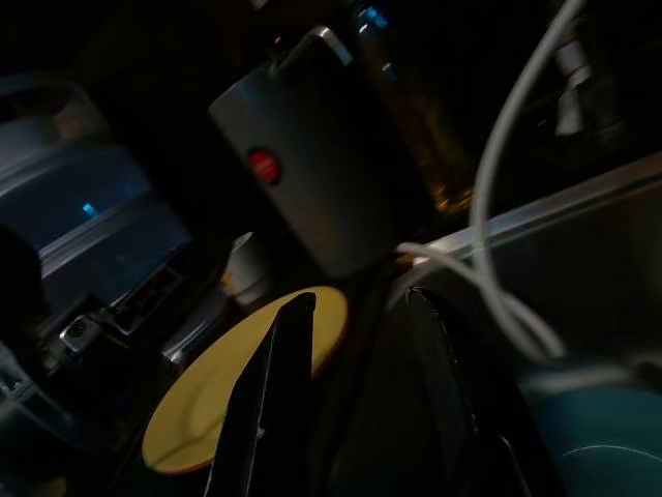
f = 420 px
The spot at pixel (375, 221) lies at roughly 0.475 metres from the camera.
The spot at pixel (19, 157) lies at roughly 0.511 metres from the camera.
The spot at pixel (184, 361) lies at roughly 0.526 metres from the camera.
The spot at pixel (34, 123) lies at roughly 0.529 metres from the camera.
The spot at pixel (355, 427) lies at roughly 0.321 metres from the camera.
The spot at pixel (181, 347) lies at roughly 0.573 metres from the camera.
